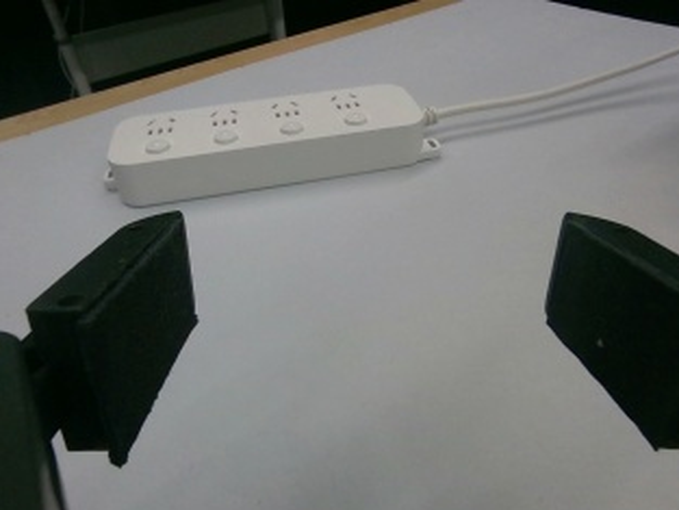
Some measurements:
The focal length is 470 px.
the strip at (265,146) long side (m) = 0.197
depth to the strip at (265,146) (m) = 0.288
